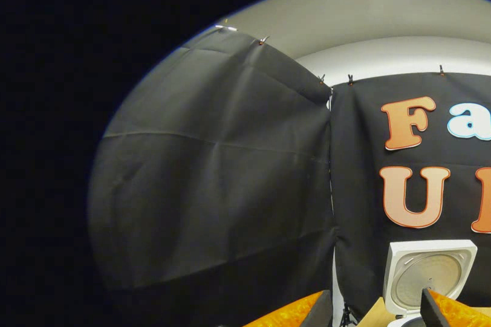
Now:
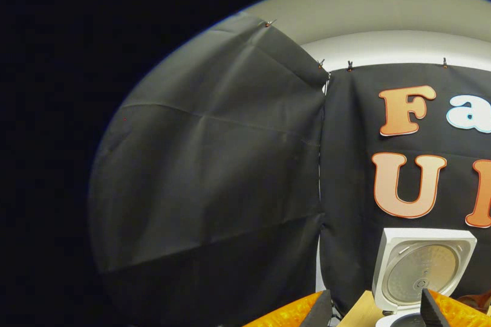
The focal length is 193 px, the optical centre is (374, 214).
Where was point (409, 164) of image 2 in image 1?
[414, 176]
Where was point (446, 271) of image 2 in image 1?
[450, 277]
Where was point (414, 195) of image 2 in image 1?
[421, 206]
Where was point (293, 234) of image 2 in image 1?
[310, 247]
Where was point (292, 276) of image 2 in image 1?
[311, 286]
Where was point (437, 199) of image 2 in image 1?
[443, 208]
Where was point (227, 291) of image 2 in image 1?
[251, 301]
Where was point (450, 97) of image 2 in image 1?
[449, 107]
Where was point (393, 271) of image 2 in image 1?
[400, 279]
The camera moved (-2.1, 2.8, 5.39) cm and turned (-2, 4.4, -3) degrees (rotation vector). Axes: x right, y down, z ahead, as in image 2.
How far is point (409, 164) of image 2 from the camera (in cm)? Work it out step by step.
In image 1: (414, 176)
Lens distortion: too large to triangulate
Depth ≈ 82.4 cm
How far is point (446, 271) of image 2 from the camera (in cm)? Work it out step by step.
In image 1: (450, 277)
Lens distortion: too large to triangulate
Depth ≈ 43.0 cm
